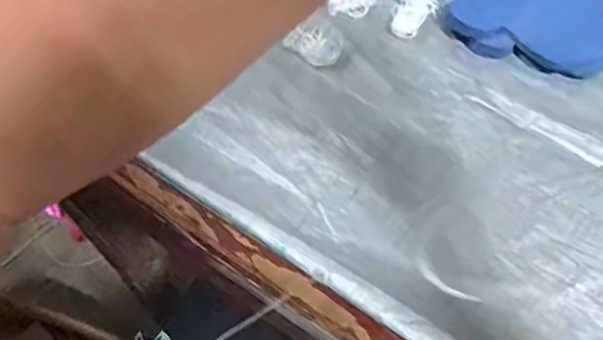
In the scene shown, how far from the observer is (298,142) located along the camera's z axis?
1.414ft

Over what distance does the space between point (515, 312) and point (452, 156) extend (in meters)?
0.120

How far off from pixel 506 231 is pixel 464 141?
0.076 m

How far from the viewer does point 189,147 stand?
417 millimetres

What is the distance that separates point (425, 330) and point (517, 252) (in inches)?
3.70

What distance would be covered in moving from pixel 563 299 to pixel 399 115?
17.5 cm

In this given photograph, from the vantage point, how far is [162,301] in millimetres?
828

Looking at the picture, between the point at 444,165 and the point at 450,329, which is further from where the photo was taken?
the point at 444,165

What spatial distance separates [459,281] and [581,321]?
0.268 feet

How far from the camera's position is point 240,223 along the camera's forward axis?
38.4 cm

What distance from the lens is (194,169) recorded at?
41.1cm

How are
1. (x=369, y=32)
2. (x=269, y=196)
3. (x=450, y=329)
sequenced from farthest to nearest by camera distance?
(x=369, y=32), (x=269, y=196), (x=450, y=329)

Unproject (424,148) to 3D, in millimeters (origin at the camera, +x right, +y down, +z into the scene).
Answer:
(93, -16, 434)

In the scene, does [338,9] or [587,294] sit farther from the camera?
[338,9]

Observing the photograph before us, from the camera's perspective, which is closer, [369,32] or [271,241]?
[271,241]

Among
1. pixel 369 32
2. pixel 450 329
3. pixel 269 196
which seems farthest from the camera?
pixel 369 32

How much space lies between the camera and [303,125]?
1.442ft

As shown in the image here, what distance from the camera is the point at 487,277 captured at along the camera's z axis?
0.388 m

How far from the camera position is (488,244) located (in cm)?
40.0

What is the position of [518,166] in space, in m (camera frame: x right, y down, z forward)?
(0.162, -0.003, 0.432)

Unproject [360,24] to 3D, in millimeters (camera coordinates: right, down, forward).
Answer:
(50, -123, 486)

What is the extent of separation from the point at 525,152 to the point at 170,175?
0.866ft

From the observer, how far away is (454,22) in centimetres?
48.9
